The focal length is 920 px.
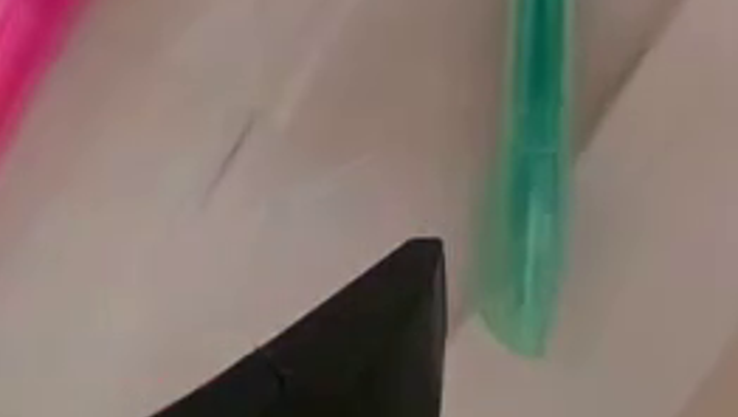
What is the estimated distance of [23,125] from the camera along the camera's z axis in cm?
16.3

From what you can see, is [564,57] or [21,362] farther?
[21,362]

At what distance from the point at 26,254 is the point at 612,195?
10.4 centimetres

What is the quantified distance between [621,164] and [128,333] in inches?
3.70

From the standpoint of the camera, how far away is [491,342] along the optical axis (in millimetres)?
174

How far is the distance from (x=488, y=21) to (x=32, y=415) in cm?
10.9

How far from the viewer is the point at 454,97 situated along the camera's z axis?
160 mm

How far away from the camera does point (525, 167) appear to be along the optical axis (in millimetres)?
160

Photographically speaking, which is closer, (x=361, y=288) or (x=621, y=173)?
(x=361, y=288)

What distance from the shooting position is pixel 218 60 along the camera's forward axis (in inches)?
6.27

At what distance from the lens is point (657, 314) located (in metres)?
0.172

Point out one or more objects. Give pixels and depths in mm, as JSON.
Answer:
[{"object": "pink marker", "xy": [18, 21], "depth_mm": 154}, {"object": "green marker", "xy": [539, 83], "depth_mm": 155}]

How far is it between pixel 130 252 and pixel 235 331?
2.3cm

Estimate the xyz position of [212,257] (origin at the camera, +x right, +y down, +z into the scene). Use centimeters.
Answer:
(-2.7, 0.8, 17.0)

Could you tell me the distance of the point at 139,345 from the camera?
17.6 cm

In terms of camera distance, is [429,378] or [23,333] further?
[23,333]

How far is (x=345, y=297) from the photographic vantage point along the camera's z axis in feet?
0.296

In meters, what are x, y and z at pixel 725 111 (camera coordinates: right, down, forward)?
(0.065, -0.018, 0.159)
